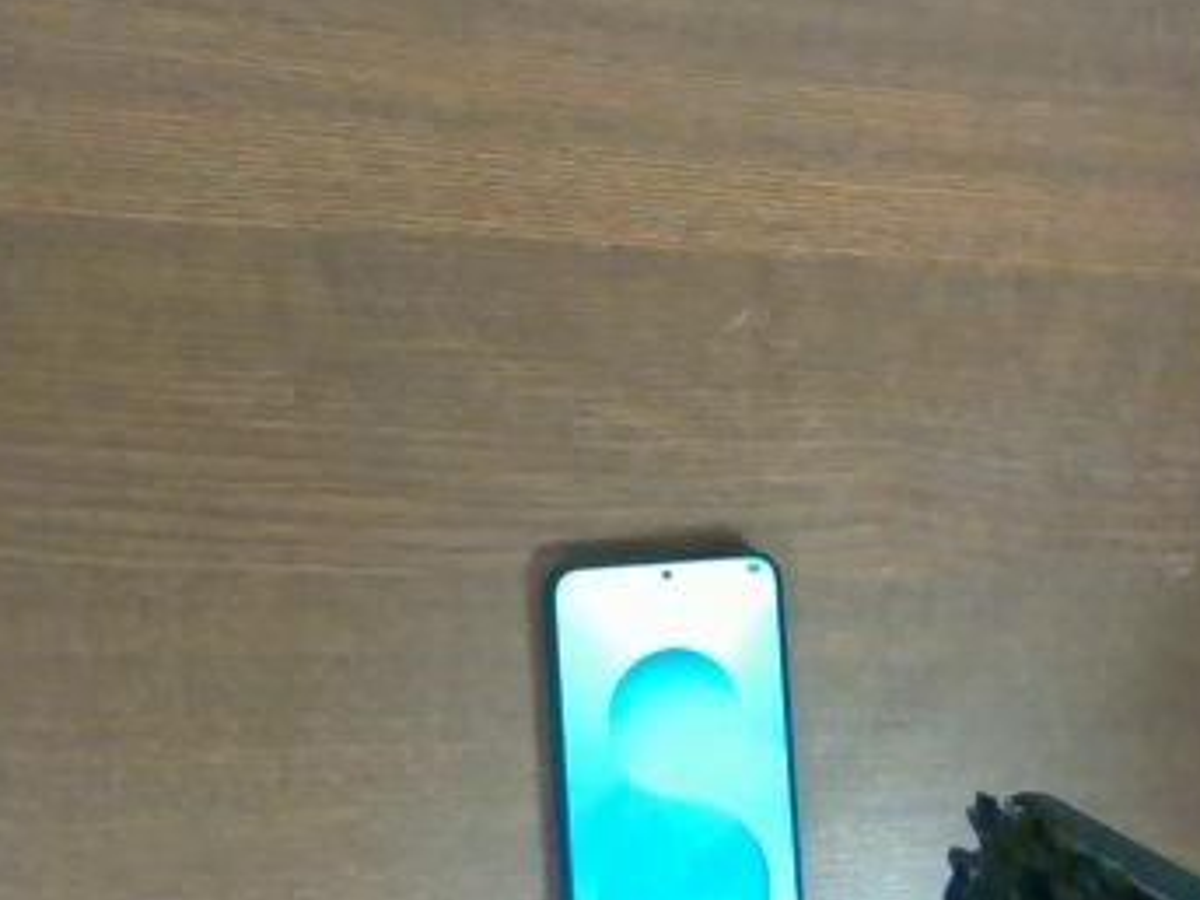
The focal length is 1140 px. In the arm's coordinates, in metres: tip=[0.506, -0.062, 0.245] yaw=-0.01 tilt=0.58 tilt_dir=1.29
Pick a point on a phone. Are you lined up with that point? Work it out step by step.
Phone: pixel (683, 866)
Going straight down, the gripper lands at: (313, 641)
Offset right in the image ≈ 0.114 m
Offset up in the image ≈ -0.069 m
Image right, in the arm's axes = (cos(yaw), sin(yaw)) = (cos(-0.01), sin(-0.01)) = (1.000, -0.010)
Image up, in the arm's axes = (-sin(yaw), cos(yaw)) = (0.010, 1.000)
Move = offset right × image right + offset up × image up = 0.114 × (1.000, -0.010) + (-0.069) × (0.010, 1.000) = (0.113, -0.070) m
Target = tip + move = (0.506, -0.062) + (0.113, -0.070) = (0.619, -0.132) m
Length of the move = √(0.113² + (-0.070)²) = 0.133 m
Lined up (within 0.02 m)? 0.133 ≥ 0.02, so no
